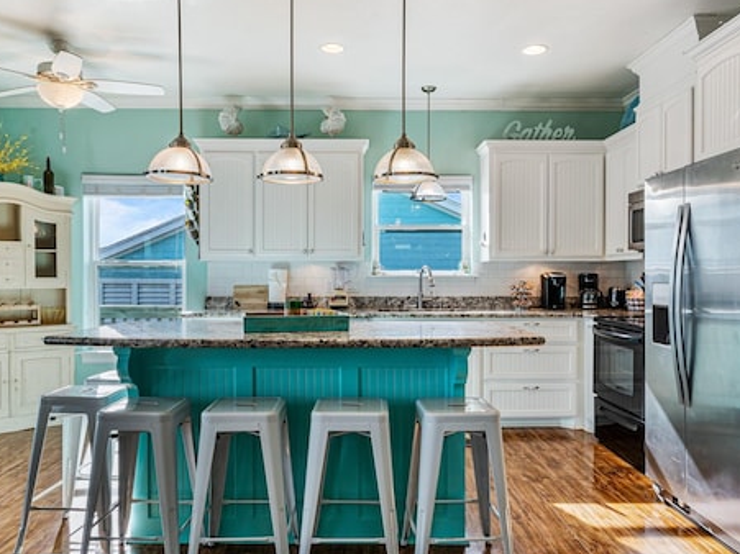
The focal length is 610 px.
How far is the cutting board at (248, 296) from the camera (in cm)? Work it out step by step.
Endpoints: (232, 297), (268, 297)
True size: about 31.5 cm
Apparent size = 268 - 232 = 36 px
Distance = focal length * true size / apparent size = 610 * 31.5 / 36 = 533.8 cm
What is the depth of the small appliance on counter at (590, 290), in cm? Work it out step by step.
Endpoints: (587, 272), (590, 309)
True size: about 33.4 cm
Apparent size = sqrt((590 - 587)^2 + (309 - 272)^2) = 37 px
Distance = focal length * true size / apparent size = 610 * 33.4 / 37 = 550.6 cm
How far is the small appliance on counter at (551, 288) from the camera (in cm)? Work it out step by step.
Endpoints: (553, 272), (553, 309)
True size: about 33.1 cm
Apparent size = 309 - 272 = 37 px
Distance = focal length * true size / apparent size = 610 * 33.1 / 37 = 545.7 cm
